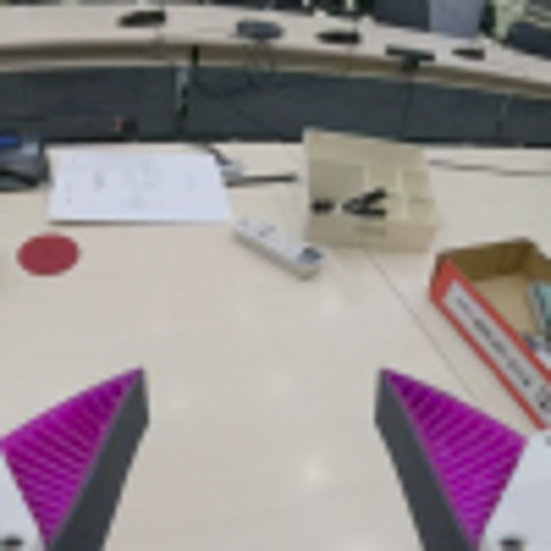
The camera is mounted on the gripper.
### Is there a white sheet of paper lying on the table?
Yes, a white sheet of paper is lying on the table.

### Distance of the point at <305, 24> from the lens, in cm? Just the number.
231.6

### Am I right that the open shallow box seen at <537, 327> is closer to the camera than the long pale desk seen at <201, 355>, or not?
no

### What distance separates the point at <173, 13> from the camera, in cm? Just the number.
215.0

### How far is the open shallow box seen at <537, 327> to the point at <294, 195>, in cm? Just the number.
46.9

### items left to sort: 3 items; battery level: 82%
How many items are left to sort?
There are 3 items left to sort.

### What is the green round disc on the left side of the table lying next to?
The round disc is red, not green; it's near the white paper.

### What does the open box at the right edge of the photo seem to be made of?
Cardboard

